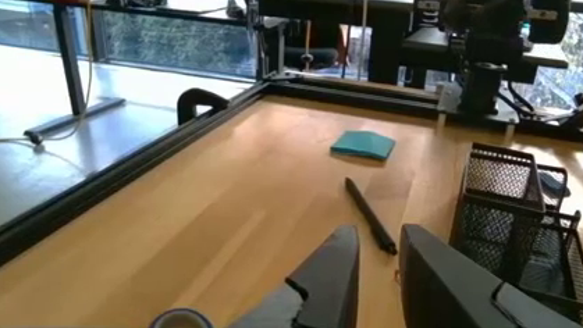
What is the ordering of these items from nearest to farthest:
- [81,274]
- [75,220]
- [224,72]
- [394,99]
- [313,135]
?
[81,274]
[75,220]
[313,135]
[394,99]
[224,72]

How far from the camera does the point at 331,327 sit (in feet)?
0.198

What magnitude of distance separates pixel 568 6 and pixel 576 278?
1.065 ft

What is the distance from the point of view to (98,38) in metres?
3.878

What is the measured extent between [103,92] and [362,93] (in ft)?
10.460

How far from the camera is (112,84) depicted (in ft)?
12.239

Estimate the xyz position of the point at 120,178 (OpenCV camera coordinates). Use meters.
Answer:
(-0.178, 0.016, 0.489)

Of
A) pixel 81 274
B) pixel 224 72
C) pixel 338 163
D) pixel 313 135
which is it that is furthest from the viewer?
pixel 224 72

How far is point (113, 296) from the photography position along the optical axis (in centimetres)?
33.6

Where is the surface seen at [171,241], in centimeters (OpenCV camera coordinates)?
(-10.3, 6.7, 40.3)

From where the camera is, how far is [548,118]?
674 mm

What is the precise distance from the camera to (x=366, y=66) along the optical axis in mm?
1094

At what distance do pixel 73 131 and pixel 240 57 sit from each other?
4.367ft

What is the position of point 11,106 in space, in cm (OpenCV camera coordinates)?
(-187.6, -38.8, 319.7)

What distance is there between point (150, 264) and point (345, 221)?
0.182 metres

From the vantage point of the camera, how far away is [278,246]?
0.401 metres

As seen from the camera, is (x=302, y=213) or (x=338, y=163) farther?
(x=338, y=163)

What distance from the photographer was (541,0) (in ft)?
1.646

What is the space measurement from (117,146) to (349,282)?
9.143ft

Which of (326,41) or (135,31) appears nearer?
(326,41)

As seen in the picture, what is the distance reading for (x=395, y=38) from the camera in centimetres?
102.6

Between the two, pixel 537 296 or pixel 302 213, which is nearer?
pixel 537 296

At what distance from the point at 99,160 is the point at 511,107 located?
2.256 meters
